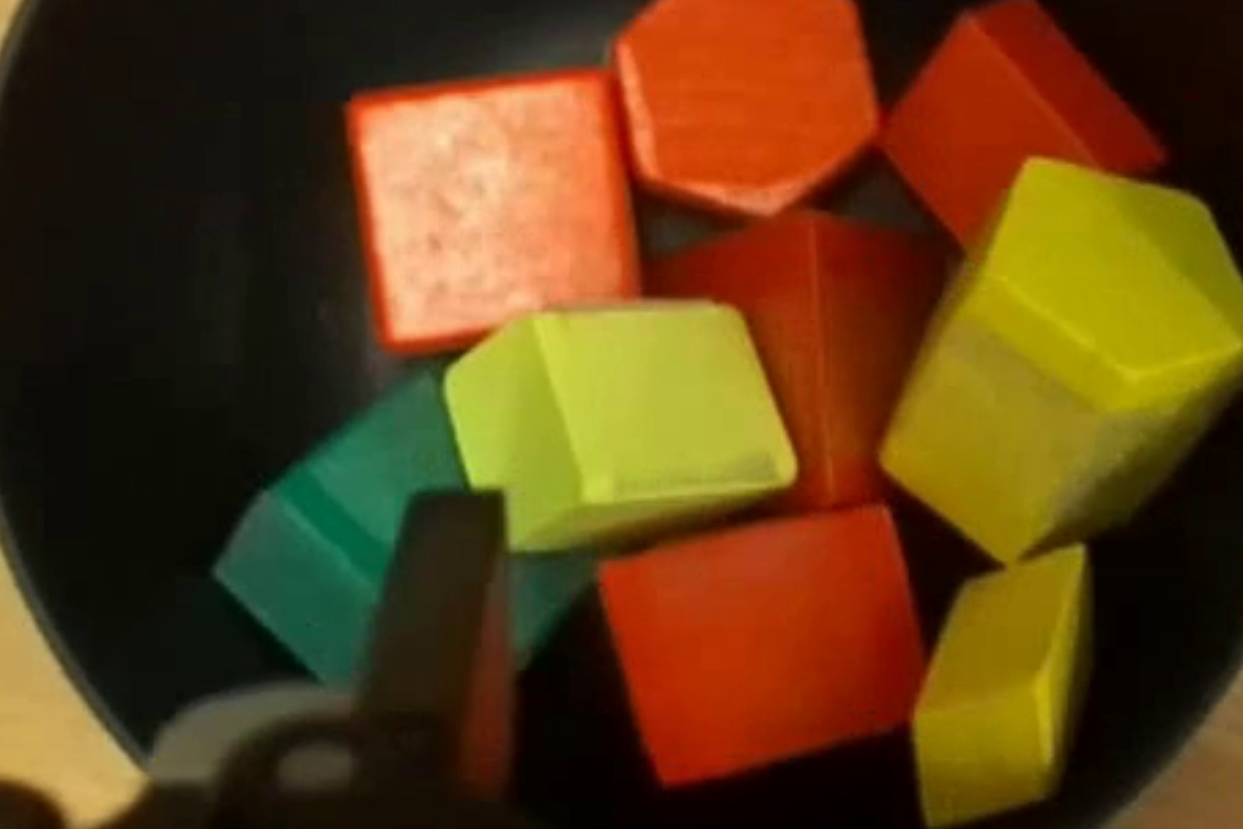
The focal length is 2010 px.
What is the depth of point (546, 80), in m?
0.282
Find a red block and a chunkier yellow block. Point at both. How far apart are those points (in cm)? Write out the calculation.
Red block: at (757, 614), depth ≈ 26.9 cm
Chunkier yellow block: at (609, 403), depth ≈ 25.9 cm
Difference in the image plane ≈ 3.4 cm
Depth difference = 26.9 - 25.9 = 1.0 cm
Total distance = √(difference in the image plane² + depth difference²) = √(3.4² + 1.0²) = 3.5 cm
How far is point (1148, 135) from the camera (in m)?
0.278
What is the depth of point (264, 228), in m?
0.304
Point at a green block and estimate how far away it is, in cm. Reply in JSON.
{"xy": [305, 559], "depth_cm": 27.0}
